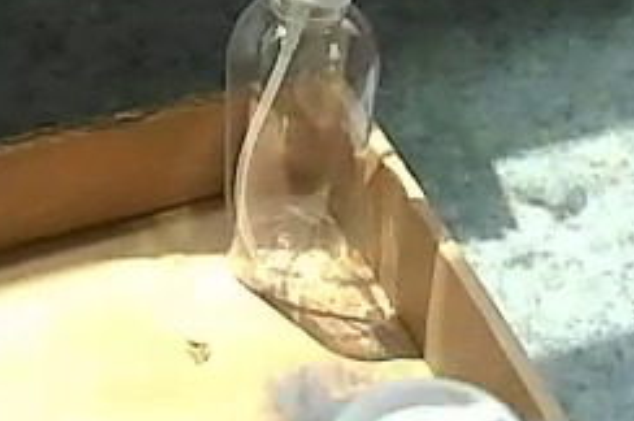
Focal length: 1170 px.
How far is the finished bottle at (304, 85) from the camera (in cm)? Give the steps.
Real size: about 4.1 cm
Opposite edges: (228, 89), (378, 82)
Size in the image = sqrt((378 - 228)^2 + (89 - 82)^2) = 150 px
Distance from the camera = focal length * real size / size in the image = 1170 * 4.1 / 150 = 32.0 cm
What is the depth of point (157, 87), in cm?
41.6
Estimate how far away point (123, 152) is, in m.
0.356
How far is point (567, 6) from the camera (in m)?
0.474
